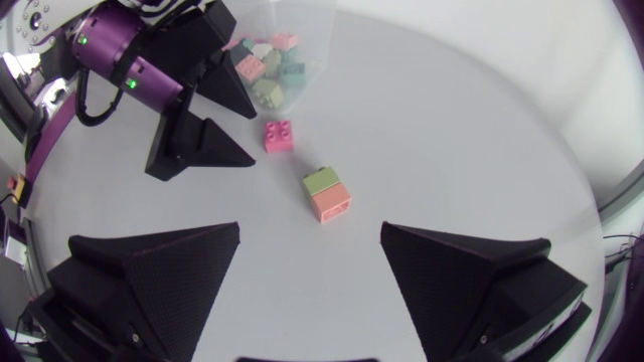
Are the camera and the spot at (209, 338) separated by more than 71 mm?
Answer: Yes.
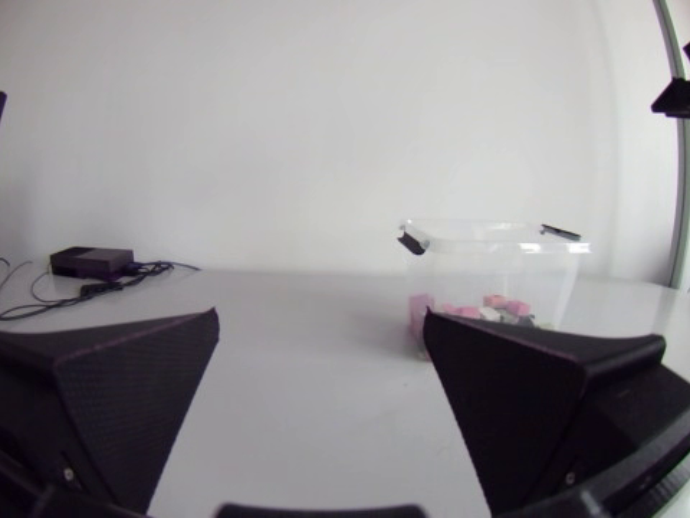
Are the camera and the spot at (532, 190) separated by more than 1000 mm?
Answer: No.
